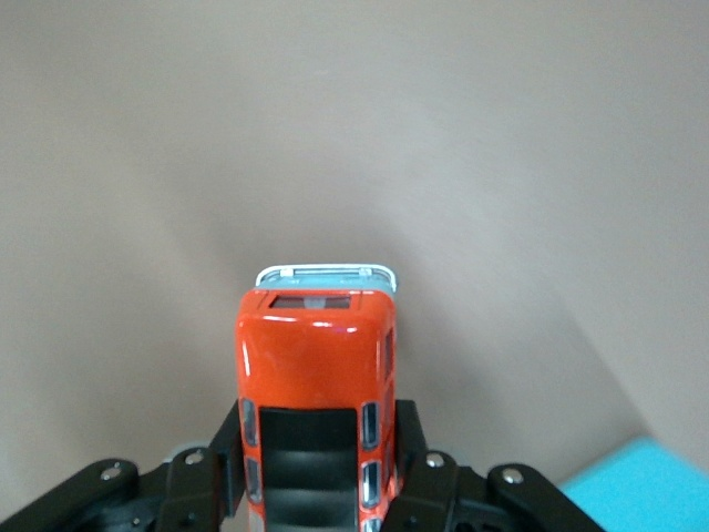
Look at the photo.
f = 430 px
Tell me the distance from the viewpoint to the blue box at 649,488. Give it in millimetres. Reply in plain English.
The camera is separated from the blue box at 649,488 by 278 millimetres.

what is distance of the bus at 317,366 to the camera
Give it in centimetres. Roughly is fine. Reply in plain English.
The distance from the camera to the bus at 317,366 is 11 centimetres.

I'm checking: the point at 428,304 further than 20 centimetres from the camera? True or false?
true

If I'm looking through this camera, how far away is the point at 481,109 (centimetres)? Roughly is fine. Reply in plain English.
The camera sees the point at 481,109 at a depth of 27 centimetres.

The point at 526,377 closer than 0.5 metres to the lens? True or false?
true

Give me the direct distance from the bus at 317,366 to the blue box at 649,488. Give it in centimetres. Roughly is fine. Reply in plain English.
The straight-line distance between the bus at 317,366 and the blue box at 649,488 is 29 centimetres.

